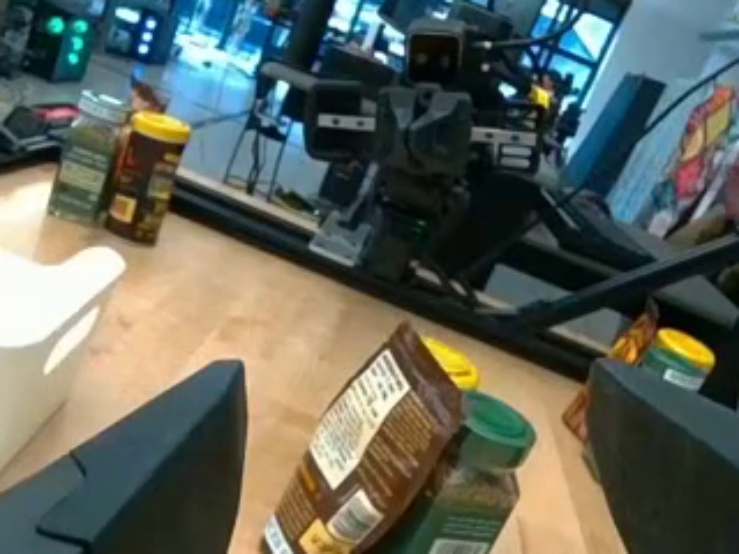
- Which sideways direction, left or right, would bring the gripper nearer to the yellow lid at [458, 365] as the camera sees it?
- right
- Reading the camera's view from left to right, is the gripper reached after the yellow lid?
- no
